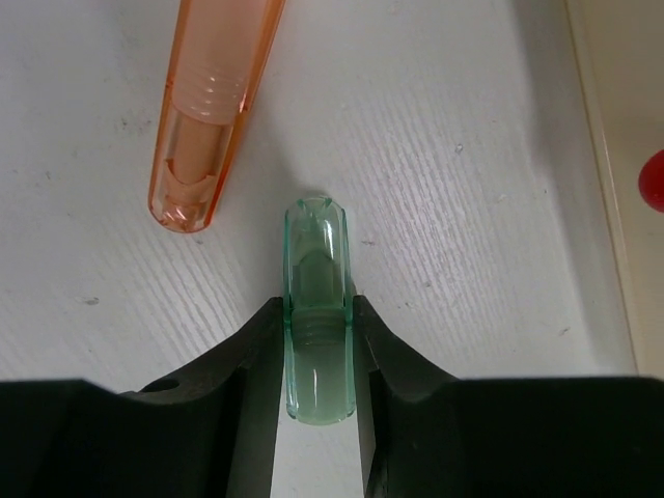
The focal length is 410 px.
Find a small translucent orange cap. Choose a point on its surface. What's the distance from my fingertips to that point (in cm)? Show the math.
Where the fingertips would meet: pixel (319, 305), depth ≈ 14.9 cm
Small translucent orange cap: pixel (224, 36), depth ≈ 11.1 cm
Ahead = object depth − fingertip depth = 11.1 − 14.9 = -3.8 cm
Right of the fingertips ≈ -2.5 cm
Down from the fingertips ≈ -7.8 cm
Total distance = √(ahead² + right² + down²) = √((-3.8)² + (-2.5)² + (-7.8)²) = 9.0 cm
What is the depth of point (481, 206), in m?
0.146
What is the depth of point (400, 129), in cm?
13.5
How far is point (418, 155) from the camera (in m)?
0.138
